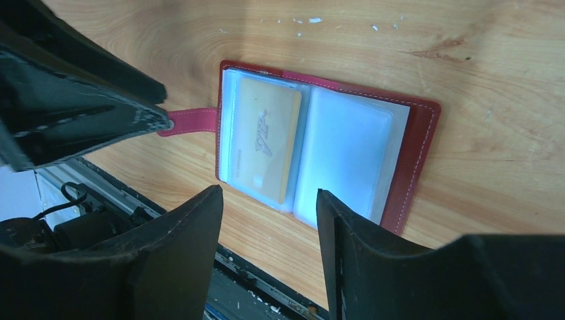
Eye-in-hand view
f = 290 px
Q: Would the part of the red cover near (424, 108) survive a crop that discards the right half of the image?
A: no
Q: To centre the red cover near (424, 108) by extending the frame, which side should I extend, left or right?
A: right
